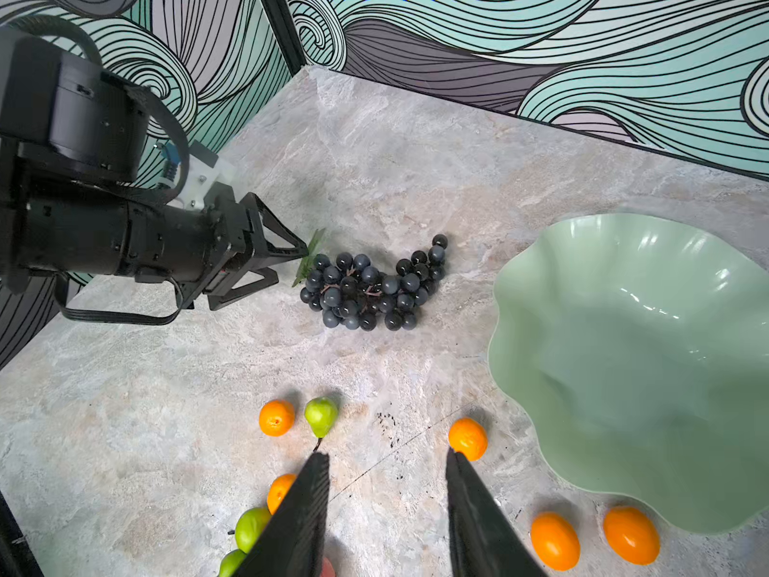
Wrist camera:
Input: In a horizontally flipped, selfie-style version of this photo, is the orange at (x=631, y=535) on the right or left? Return JSON.
Output: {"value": "left"}
Input: If you were moving the orange at (x=631, y=535) instead, would you move it right or left, as the camera sees it, to put it dead centre? Return JSON.
Output: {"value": "left"}
